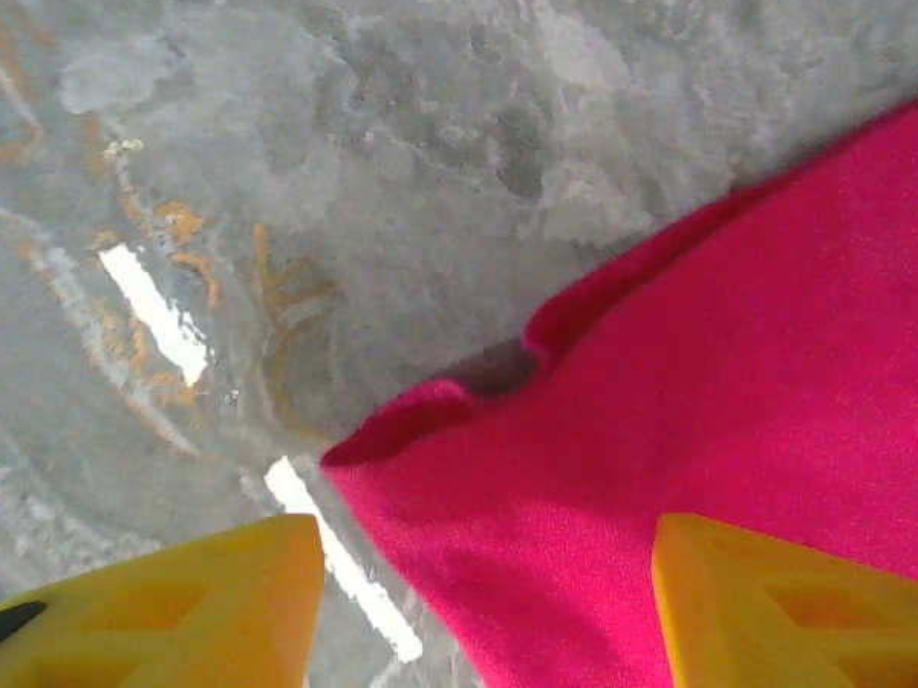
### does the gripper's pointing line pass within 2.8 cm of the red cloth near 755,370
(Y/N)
N

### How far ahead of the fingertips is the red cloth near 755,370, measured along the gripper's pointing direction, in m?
That'd be 0.026 m.

